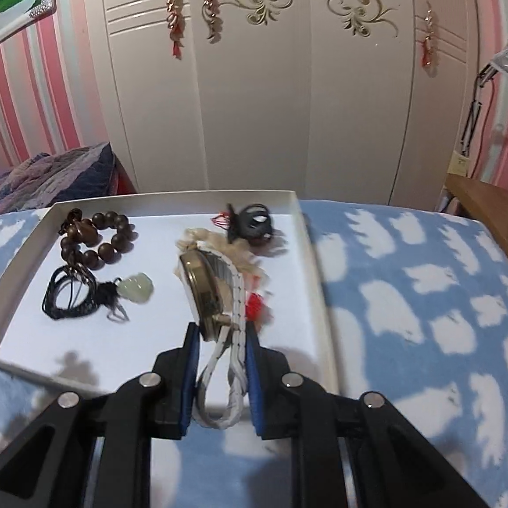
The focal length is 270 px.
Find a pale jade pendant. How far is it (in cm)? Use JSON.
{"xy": [140, 288], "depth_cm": 24.8}
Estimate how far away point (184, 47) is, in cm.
71.1
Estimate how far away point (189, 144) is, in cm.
97.8
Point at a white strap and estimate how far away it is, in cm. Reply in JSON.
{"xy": [238, 299], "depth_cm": 11.3}
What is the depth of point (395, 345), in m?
0.190
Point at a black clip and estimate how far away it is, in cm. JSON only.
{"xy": [252, 223], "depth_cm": 26.6}
